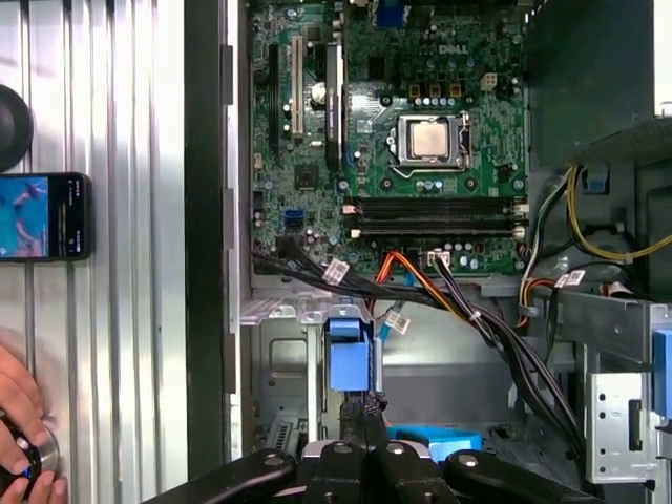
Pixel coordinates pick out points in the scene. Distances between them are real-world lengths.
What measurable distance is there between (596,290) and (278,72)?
1.049 feet

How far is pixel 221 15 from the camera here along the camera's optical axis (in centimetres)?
21.4

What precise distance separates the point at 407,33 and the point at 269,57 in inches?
4.96

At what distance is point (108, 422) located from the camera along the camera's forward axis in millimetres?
385

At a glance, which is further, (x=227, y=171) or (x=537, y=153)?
(x=537, y=153)

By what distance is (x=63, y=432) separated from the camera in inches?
15.18

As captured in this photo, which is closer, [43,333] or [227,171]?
[227,171]

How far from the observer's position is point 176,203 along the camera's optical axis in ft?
1.268

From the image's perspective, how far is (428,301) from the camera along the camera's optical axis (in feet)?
1.046

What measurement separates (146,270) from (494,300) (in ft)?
1.063

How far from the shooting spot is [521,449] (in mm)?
351

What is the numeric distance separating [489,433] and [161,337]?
31.7 centimetres

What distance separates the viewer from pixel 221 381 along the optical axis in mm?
212

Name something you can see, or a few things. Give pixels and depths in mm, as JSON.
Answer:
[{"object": "phone", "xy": [43, 215], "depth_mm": 371}]

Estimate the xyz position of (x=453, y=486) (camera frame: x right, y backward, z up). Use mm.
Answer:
(31, -109, -61)

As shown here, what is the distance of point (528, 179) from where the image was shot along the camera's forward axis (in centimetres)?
38.3

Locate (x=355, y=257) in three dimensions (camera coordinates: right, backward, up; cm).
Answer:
(1.7, -36.4, -0.1)
